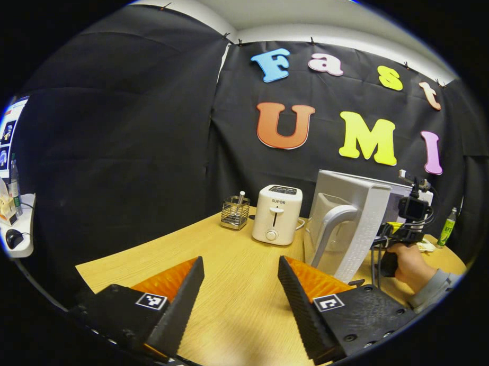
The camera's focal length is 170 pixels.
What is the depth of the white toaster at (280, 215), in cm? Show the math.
Actual size ≈ 11.3 cm
Endpoints: (256, 211), (298, 218)
Size in the image = √((298 − 256)² + (218 − 211)²) = 43 px
Distance from the camera = focal length × actual size ÷ size in the image = 170 × 11.3 ÷ 43 = 44.7 cm
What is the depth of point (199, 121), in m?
0.814
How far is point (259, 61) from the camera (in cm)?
81.0
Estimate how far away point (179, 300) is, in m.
0.073
